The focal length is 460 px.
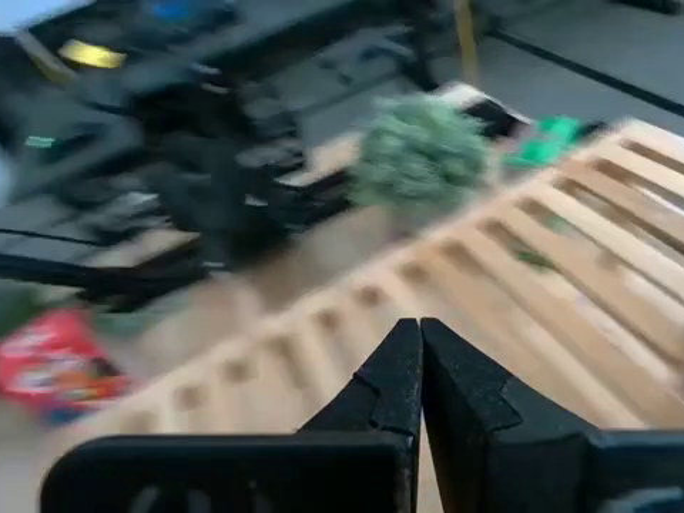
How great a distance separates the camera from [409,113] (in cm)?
45.6

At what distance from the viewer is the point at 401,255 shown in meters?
0.269

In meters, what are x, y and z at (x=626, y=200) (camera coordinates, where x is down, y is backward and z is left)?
(-0.031, -0.242, -0.157)

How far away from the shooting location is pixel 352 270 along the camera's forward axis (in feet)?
1.705

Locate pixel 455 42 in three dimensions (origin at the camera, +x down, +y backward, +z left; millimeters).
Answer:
(-1437, -3034, -762)

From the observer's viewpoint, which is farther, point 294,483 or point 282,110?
point 282,110

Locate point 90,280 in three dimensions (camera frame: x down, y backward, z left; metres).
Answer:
(0.027, -0.559, 0.291)

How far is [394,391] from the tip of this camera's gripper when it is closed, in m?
0.041

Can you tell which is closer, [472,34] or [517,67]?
[517,67]

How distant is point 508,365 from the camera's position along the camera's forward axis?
197 millimetres

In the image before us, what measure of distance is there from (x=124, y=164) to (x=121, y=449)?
92.0 centimetres

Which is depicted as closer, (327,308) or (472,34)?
(327,308)

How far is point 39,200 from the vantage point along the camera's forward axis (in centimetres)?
85.8

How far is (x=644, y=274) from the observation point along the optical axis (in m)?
0.207

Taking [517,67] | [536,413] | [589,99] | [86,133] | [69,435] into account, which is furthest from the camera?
[517,67]

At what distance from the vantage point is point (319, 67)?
3.371 m

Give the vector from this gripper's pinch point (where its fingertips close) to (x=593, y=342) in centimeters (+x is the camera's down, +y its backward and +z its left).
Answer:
(1.9, -8.3, -8.9)

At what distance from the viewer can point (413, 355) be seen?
0.270 feet

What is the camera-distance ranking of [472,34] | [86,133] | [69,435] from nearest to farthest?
[69,435]
[86,133]
[472,34]

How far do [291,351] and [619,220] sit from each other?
0.618 ft

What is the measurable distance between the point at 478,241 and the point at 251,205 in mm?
377

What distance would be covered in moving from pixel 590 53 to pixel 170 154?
2.811 metres

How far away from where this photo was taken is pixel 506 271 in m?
0.235

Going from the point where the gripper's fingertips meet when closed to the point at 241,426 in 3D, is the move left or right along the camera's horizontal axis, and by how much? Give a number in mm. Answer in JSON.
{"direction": "left", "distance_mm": 66}

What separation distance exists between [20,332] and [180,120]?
228 mm

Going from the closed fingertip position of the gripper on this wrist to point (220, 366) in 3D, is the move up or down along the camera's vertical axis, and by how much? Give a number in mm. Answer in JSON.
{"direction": "down", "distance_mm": 40}
